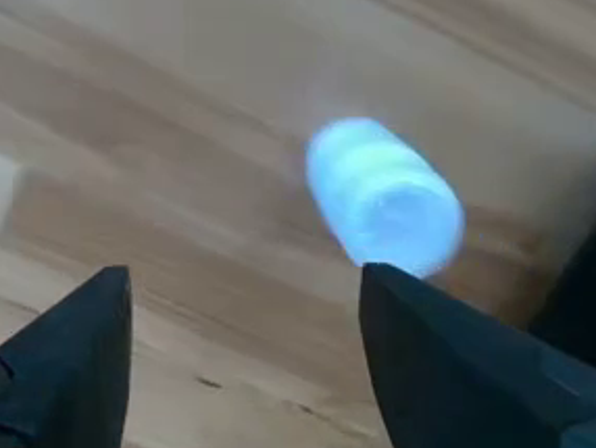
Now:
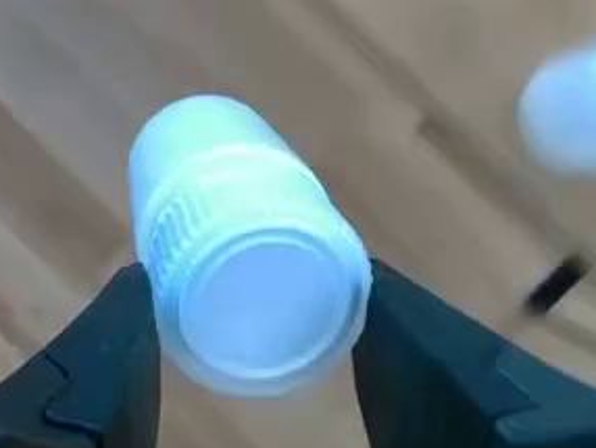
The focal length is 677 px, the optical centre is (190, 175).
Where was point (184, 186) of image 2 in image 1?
moved
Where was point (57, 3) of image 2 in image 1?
out of view
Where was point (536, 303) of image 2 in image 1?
out of view
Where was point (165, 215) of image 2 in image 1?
moved
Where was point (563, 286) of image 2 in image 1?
out of view
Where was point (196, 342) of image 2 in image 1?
moved
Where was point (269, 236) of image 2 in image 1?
moved
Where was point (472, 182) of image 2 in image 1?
out of view
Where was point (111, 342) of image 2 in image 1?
on the gripper
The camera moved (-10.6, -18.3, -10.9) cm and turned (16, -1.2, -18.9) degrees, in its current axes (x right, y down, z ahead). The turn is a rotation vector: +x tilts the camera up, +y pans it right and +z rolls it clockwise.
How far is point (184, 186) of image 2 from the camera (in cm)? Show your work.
Same point in image 1: it moved, so can't triangulate
Estimated depth ≈ 10.6 cm
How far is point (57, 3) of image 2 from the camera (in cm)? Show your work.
Same point in image 1: out of view, so can't triangulate
Estimated depth ≈ 35.1 cm
